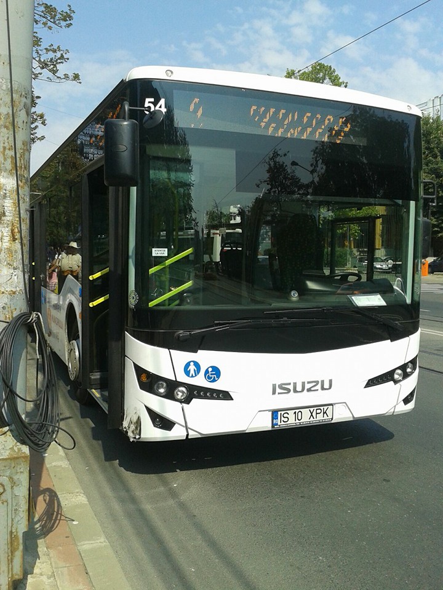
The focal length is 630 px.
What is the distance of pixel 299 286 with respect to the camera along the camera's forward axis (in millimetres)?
4988

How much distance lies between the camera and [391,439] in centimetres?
591

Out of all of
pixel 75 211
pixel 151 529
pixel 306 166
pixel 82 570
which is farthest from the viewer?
pixel 75 211

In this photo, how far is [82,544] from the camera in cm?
383

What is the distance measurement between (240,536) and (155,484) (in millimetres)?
1088

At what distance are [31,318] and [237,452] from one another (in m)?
2.78

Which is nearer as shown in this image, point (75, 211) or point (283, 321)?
point (283, 321)

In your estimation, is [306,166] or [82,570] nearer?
[82,570]

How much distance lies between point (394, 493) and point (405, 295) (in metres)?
1.63

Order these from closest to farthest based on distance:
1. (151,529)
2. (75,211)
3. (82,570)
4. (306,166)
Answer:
(82,570), (151,529), (306,166), (75,211)

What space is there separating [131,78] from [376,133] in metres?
2.02

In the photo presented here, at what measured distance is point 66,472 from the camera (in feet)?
16.5

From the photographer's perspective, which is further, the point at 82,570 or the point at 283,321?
the point at 283,321

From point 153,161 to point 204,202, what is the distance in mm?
480

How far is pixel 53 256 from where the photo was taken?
838 cm

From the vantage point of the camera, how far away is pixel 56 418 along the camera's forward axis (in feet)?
11.7

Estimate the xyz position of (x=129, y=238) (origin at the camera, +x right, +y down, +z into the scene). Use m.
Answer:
(-0.67, -0.41, 4.55)

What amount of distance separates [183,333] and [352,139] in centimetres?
210

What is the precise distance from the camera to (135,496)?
4.63 meters

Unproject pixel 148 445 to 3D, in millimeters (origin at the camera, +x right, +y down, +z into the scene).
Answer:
(-660, 1368, 5691)

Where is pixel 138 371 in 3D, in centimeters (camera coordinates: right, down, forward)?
(-61, 56, 460)

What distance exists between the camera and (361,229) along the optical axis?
17.5 ft

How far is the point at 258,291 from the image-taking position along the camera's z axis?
15.9 feet
